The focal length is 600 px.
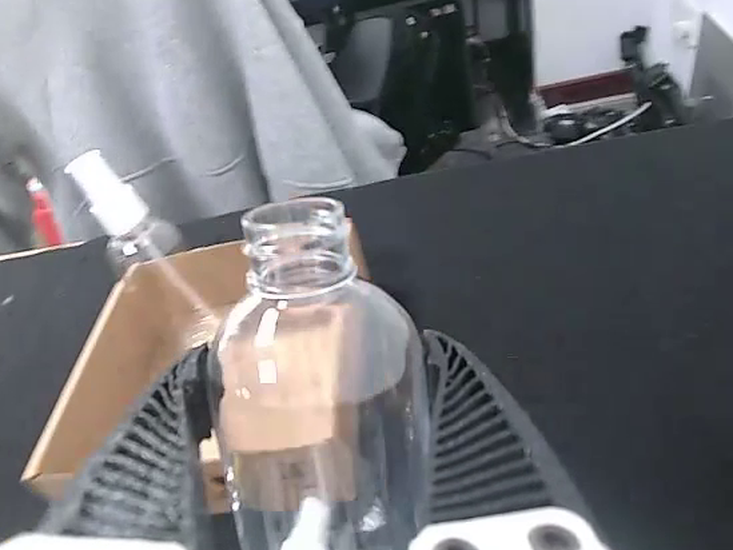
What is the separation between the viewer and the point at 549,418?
0.971 feet

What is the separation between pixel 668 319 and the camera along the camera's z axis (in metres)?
0.319

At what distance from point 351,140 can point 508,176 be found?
0.775 ft

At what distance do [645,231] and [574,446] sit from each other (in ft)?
0.489

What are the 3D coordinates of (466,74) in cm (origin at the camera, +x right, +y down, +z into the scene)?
(23.5, -47.3, 142.7)

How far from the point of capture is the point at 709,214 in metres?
0.362

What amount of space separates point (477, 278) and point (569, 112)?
48.54 inches

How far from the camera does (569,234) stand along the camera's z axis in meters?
0.379

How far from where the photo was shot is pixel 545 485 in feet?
0.294

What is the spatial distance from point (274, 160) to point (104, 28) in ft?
0.642

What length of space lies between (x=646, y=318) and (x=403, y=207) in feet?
0.590

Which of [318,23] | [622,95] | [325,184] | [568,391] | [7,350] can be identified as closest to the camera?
[568,391]

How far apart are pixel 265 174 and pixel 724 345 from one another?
475mm

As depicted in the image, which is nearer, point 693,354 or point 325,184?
point 693,354

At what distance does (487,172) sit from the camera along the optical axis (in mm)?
442

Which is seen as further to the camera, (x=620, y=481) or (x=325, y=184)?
(x=325, y=184)

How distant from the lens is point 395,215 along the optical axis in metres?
0.434

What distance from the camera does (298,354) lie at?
112 mm

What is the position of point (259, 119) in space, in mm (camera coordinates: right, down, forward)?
(-107, -156, 600)

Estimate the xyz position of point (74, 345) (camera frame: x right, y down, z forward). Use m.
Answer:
(-0.208, 0.050, 0.426)

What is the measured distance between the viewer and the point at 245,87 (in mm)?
599

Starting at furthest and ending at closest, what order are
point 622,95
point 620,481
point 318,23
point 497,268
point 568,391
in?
1. point 622,95
2. point 318,23
3. point 497,268
4. point 568,391
5. point 620,481

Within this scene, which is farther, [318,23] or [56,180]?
[318,23]
